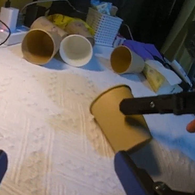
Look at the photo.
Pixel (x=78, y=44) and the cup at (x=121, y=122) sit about 21.4 centimeters from each other.
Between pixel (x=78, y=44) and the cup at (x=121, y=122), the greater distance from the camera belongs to pixel (x=78, y=44).
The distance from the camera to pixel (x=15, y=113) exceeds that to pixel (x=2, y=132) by 3.0 centimeters.
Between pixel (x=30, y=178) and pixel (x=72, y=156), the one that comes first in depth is pixel (x=30, y=178).
